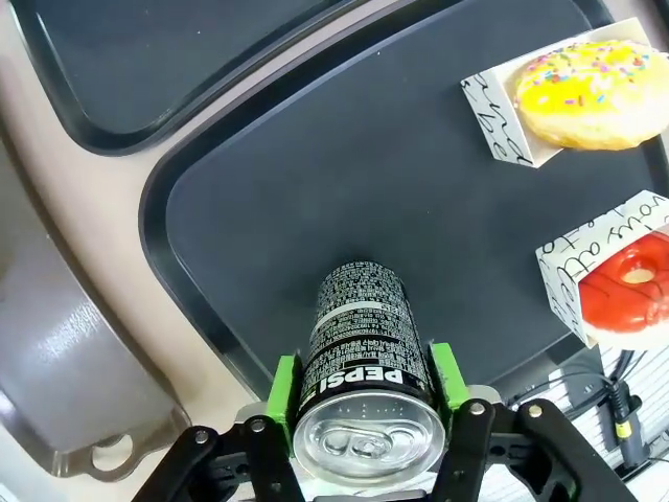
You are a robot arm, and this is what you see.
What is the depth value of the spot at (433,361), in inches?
5.2
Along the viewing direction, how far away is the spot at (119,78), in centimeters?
19.6
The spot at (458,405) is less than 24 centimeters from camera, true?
yes
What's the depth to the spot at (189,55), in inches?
7.6
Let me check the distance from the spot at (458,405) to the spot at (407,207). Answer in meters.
0.137
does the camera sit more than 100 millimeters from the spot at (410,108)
yes
